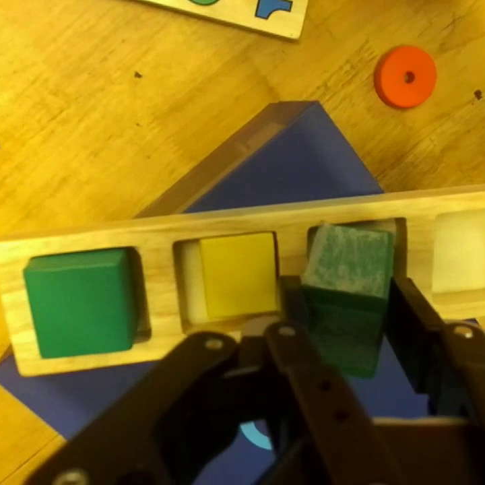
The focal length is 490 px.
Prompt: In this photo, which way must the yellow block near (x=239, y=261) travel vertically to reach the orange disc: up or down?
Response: Up

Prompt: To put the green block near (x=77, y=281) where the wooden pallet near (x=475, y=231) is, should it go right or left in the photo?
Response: Right

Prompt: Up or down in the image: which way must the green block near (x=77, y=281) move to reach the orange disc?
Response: Up

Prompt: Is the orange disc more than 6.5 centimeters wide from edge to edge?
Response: No

